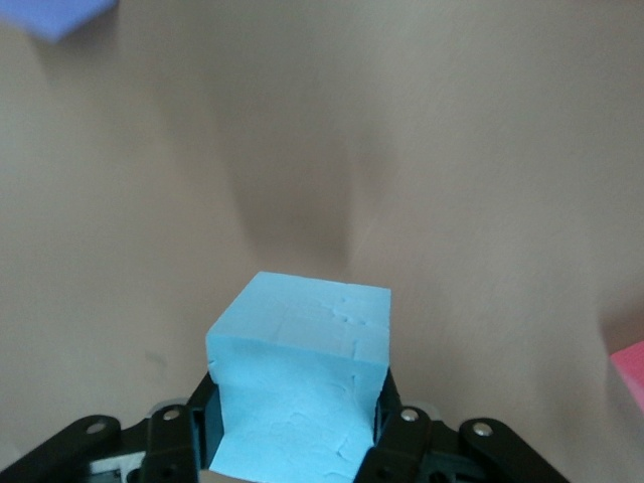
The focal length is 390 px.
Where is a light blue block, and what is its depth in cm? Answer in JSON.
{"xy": [298, 347], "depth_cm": 12.3}
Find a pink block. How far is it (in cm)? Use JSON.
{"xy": [627, 359], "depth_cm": 24.4}
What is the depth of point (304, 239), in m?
0.272
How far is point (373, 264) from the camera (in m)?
0.268
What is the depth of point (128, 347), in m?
0.318
